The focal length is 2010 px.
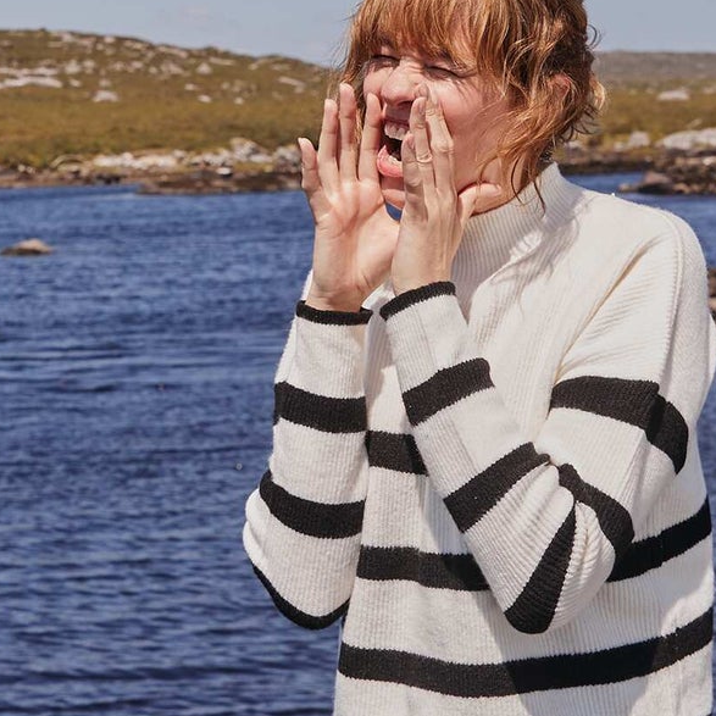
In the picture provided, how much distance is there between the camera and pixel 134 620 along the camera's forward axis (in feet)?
51.4

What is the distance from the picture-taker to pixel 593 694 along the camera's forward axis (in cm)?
290

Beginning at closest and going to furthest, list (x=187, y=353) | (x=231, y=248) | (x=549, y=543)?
(x=549, y=543) → (x=187, y=353) → (x=231, y=248)

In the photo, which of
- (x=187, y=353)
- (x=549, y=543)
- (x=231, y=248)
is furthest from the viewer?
(x=231, y=248)

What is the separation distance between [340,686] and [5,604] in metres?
13.7

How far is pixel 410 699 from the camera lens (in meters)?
2.96

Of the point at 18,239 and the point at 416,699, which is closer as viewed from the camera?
the point at 416,699

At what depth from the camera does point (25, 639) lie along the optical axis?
15.0 metres

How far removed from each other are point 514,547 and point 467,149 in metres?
0.65

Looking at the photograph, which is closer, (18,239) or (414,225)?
(414,225)

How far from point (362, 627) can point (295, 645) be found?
11530 millimetres

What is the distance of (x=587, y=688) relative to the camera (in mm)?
2901

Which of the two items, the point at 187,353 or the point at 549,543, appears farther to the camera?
the point at 187,353

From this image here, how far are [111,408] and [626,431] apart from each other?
1106 inches

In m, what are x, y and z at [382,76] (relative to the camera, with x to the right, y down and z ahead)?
(0.04, -0.42, 3.07)

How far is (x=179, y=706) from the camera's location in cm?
1285

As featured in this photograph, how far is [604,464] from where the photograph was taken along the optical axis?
2.83 meters

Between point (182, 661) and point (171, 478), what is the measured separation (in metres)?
9.27

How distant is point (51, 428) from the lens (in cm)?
2815

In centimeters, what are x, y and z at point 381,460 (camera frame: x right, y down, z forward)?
(4, 16, 307)

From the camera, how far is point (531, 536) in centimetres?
274

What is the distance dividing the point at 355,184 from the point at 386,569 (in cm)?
59

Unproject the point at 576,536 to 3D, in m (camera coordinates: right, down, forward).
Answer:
(0.30, 0.24, 2.75)
